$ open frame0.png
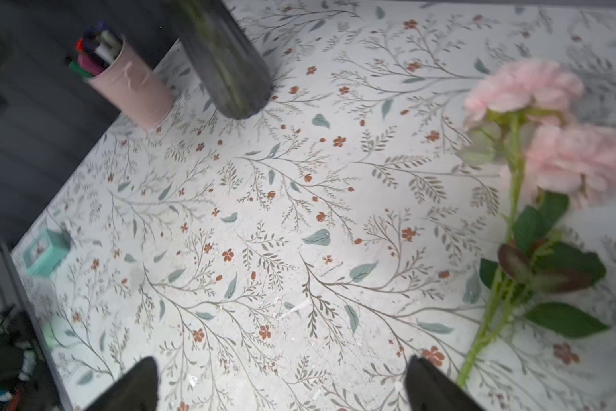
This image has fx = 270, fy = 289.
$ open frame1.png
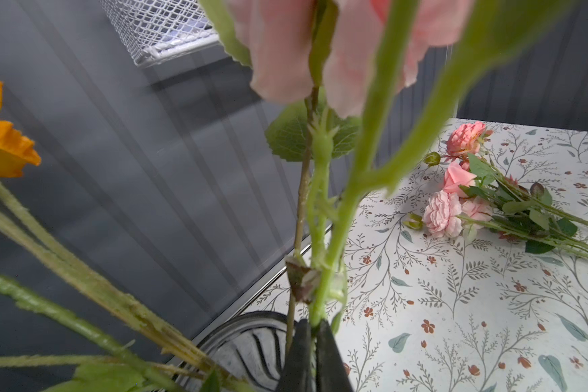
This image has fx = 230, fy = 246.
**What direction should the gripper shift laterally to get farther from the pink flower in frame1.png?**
left

